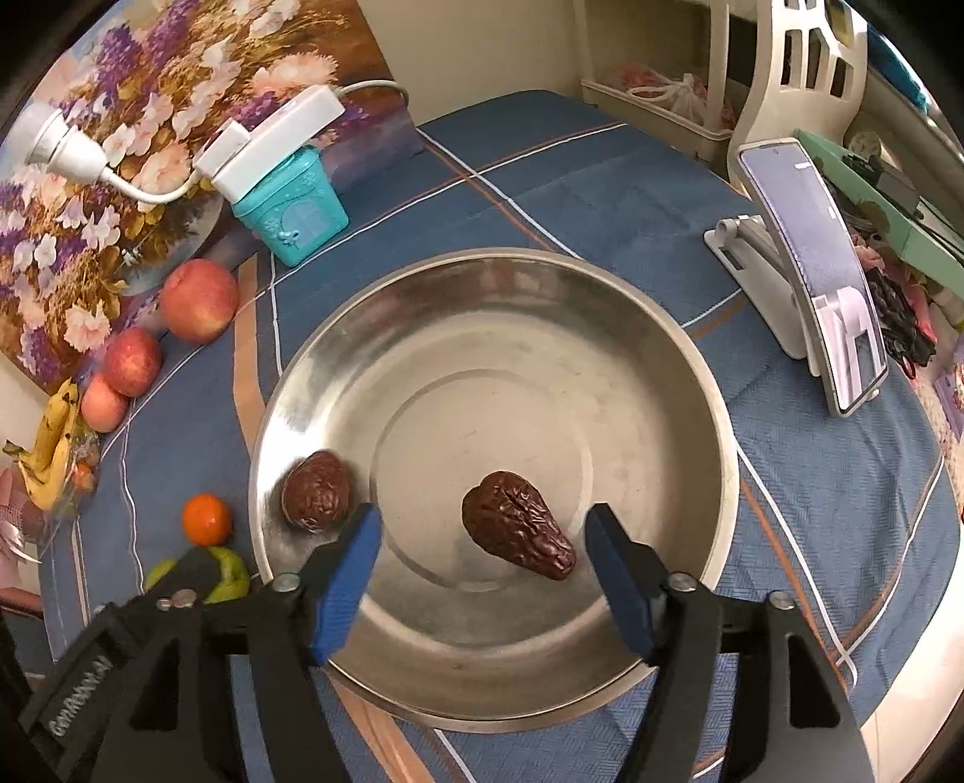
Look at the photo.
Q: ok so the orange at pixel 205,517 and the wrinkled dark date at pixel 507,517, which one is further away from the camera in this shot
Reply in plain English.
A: The orange is deeper.
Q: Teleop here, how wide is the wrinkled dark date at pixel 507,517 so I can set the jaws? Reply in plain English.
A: 2.8 cm wide.
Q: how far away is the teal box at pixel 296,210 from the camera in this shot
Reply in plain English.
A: Close to 23.4 cm.
